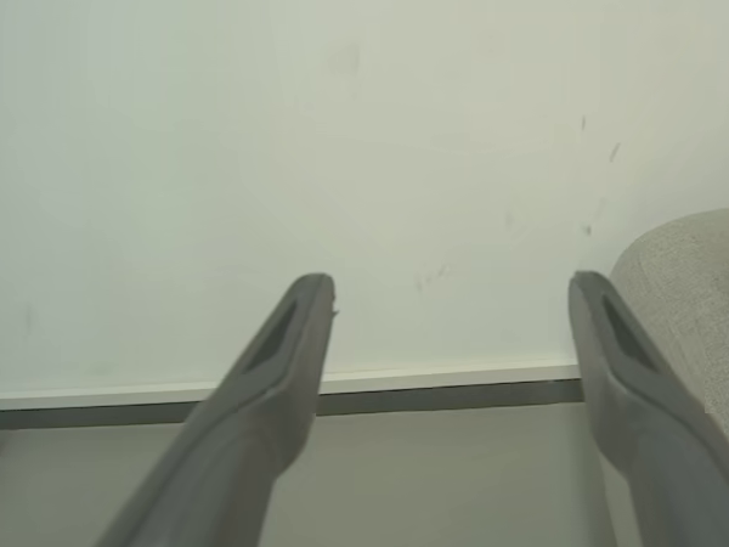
the point at [507, 258] range from camera: 69 cm
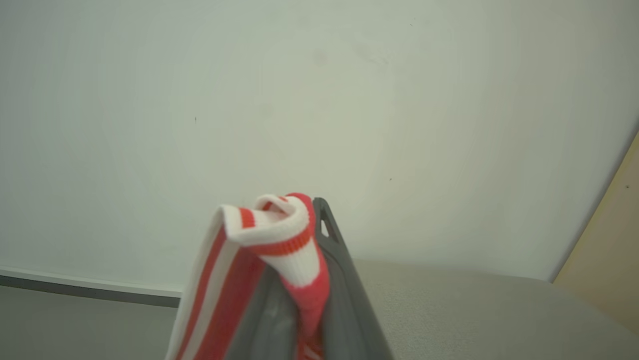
the point at [322, 102] range from camera: 62 cm
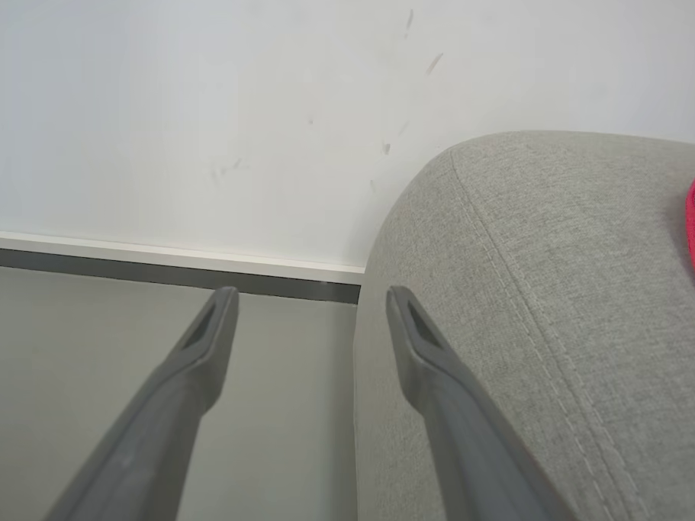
the point at [675, 136] range from camera: 42 cm
